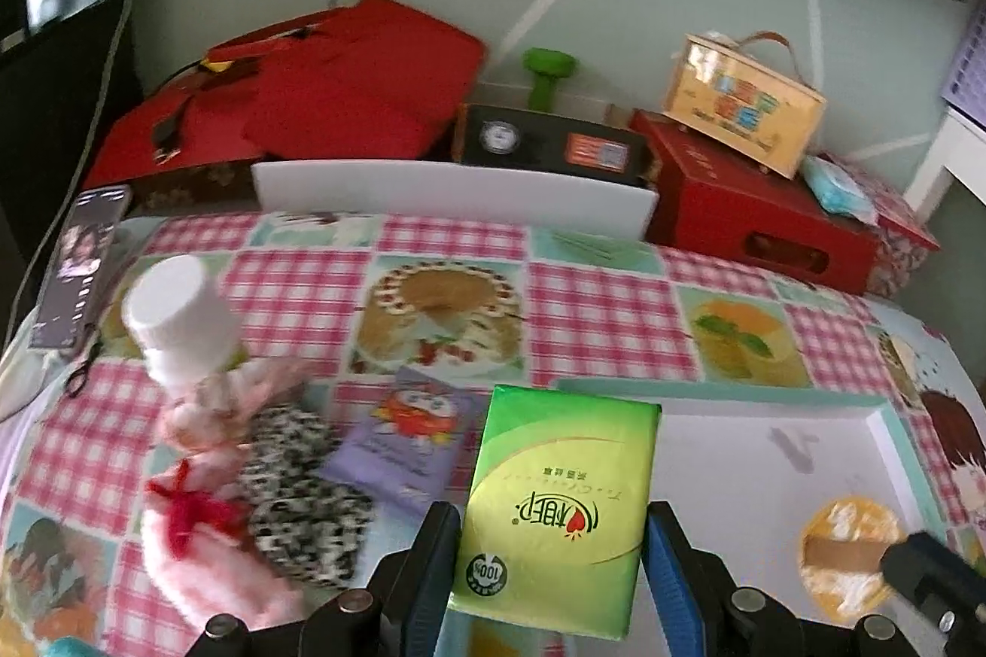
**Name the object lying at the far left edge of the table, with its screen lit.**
a smartphone

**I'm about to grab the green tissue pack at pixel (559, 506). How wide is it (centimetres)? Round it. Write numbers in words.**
Five centimetres.

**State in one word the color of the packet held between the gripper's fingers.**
Green

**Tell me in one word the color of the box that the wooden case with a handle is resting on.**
Red

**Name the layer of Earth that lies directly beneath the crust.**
the mantle

